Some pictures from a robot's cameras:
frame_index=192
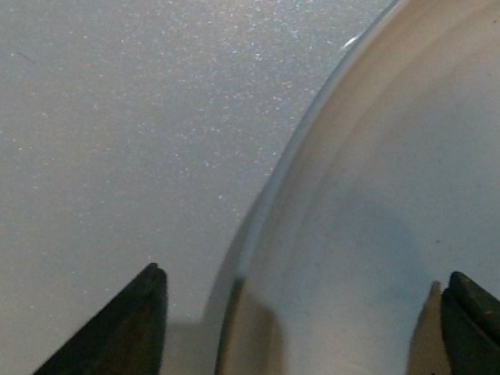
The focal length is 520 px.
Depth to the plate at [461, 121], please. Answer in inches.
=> 4.0 inches
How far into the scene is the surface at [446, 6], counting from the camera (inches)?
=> 3.8 inches
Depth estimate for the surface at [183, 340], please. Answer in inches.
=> 4.2 inches
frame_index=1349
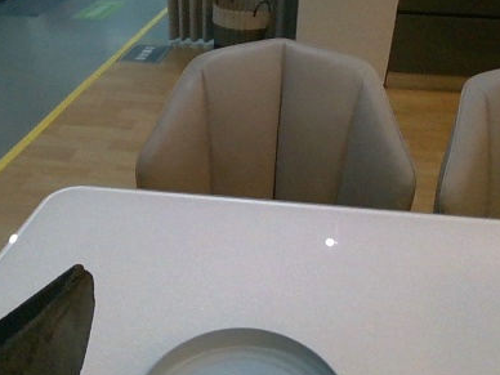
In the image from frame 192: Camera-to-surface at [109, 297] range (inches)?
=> 4.2 inches
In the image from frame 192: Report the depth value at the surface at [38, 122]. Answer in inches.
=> 4.1 inches
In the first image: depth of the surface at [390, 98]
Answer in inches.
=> 3.9 inches
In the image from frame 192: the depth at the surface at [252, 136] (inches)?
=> 4.2 inches
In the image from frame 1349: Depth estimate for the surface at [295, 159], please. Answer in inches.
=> 36.6 inches
